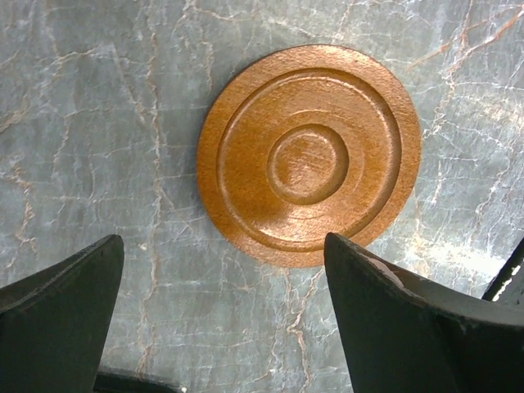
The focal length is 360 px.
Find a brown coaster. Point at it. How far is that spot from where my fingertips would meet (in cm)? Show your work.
Where the fingertips would meet: at (221, 241), depth ~ 14.9 cm
Brown coaster: at (309, 149), depth ~ 17.3 cm
Ahead = object depth - fingertip depth = 17.3 - 14.9 = 2.4 cm
Right of the fingertips ~ 4.2 cm
Down from the fingertips ~ -4.2 cm
Distance = sqrt(ahead**2 + right**2 + down**2) = sqrt(2.4**2 + 4.2**2 + (-4.2)**2) = 6.4 cm
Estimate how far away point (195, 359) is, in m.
0.220
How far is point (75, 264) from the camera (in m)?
0.107
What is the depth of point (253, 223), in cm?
18.0
